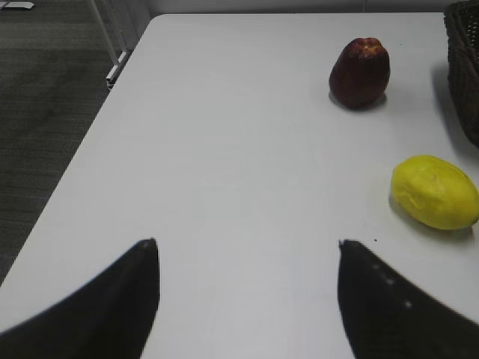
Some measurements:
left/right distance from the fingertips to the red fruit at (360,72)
Should be 16.0 cm to the right.
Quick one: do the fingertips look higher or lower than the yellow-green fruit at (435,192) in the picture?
In the picture, the fingertips appear lower than the yellow-green fruit at (435,192).
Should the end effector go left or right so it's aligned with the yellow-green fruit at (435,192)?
Right.
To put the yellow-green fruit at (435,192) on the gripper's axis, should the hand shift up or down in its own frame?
It's down.
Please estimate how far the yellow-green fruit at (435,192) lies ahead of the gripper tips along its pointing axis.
25.4 cm in the pointing direction.
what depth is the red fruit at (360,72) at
Roughly 50.5 cm.
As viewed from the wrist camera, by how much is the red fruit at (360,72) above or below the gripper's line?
Move 1.2 cm up.
